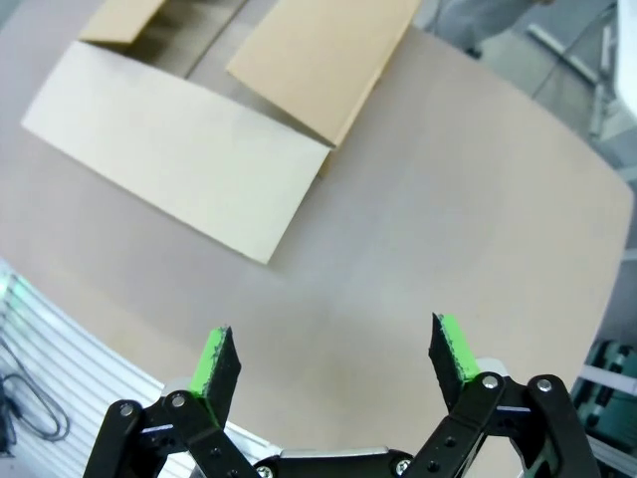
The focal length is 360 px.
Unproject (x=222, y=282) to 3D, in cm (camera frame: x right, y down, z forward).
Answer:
(-11.3, 4.2, 41.3)

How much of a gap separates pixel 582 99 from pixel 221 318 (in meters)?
2.003

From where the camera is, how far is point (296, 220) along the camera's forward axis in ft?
1.383

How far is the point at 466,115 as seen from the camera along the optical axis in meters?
0.444

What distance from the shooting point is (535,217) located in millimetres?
438

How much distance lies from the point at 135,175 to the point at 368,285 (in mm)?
279

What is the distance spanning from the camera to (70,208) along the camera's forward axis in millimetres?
406

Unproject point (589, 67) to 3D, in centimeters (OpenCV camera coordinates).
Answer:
(152.1, -100.7, 145.6)

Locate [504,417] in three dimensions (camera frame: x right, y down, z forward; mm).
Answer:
(54, 50, 89)

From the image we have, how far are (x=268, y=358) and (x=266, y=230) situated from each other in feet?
0.587

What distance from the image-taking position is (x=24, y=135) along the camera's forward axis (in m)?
0.407

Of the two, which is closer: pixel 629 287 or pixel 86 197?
pixel 86 197

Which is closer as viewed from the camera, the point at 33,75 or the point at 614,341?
the point at 33,75

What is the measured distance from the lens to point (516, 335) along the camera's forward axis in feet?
1.395

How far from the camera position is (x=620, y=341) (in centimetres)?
128.0

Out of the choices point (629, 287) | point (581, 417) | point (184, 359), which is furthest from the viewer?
point (629, 287)

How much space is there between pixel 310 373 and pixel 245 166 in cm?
24.8

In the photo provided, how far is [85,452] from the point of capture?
51.6cm

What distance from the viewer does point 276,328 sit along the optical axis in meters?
0.412

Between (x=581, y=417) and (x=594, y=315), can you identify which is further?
(x=581, y=417)

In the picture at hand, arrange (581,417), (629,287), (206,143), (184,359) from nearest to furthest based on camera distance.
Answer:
(206,143) → (184,359) → (581,417) → (629,287)

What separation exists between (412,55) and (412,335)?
0.373 meters

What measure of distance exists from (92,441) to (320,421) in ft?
1.541
